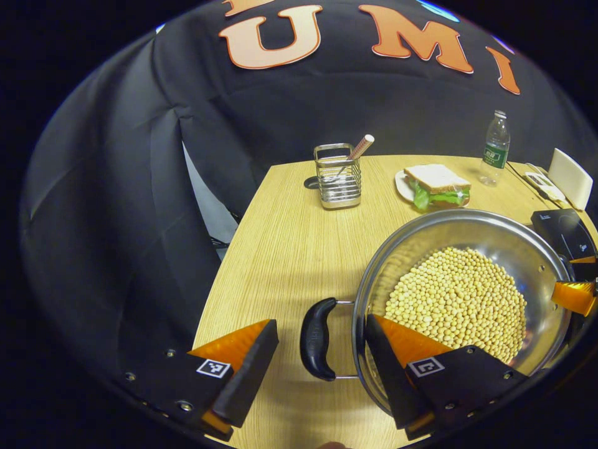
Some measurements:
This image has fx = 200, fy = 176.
1. what is distance of pixel (281, 327) to the camera
Round it. Say it as you would aloud.
Seventeen centimetres.
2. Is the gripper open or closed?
The gripper is open, with a gap between its two fingers.
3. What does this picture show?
A gripper with black and orange fingers reaches toward a metal pot of pale round beans on a wooden table, with a sandwich, a bottle and a wire holder behind it and a dark cloth backdrop with large letters.
4. From where this photo was taken, how far away is the plate near (403, 186)? Round it. Say it as you would aloud.
Thirty-one centimetres.
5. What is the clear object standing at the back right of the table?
It is a plastic bottle with a green label.
